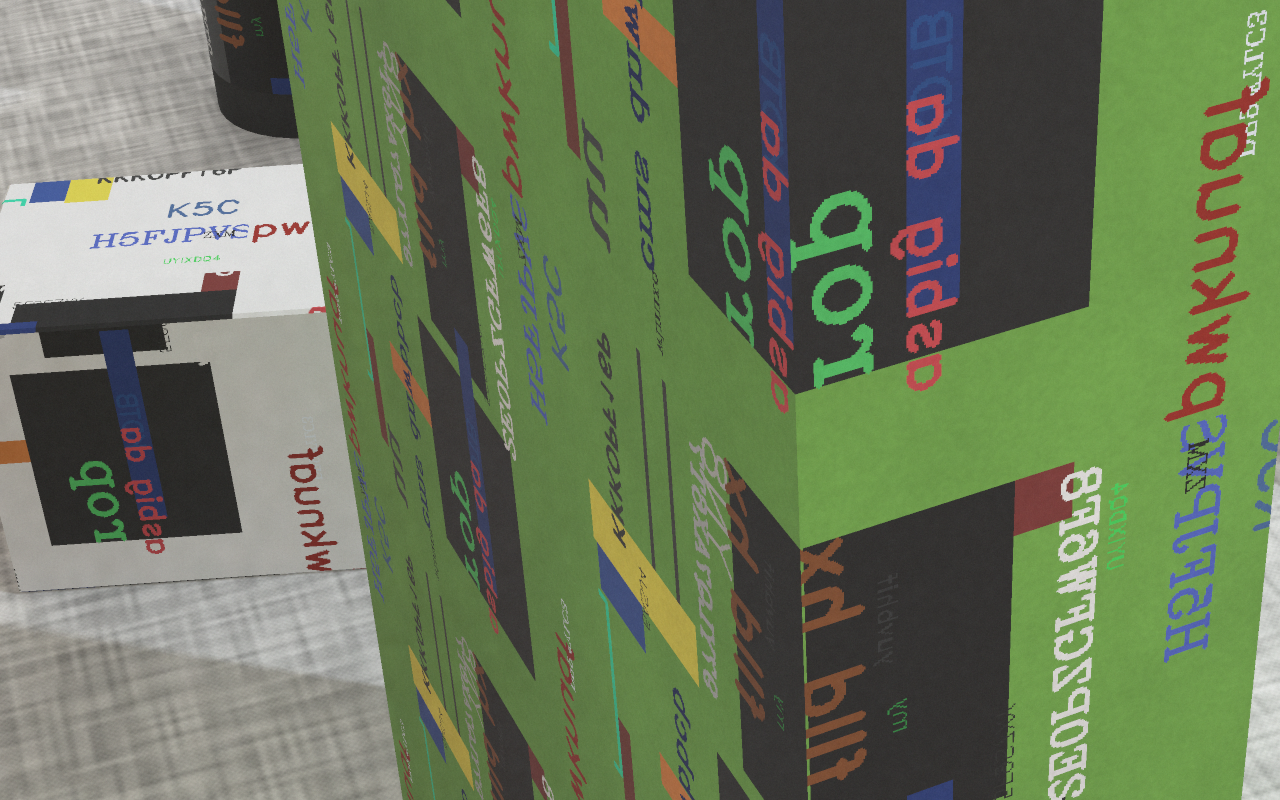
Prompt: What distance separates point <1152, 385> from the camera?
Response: 25.4 cm

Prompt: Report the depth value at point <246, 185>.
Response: 58.7 cm

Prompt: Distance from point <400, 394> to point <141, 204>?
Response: 20.2 cm

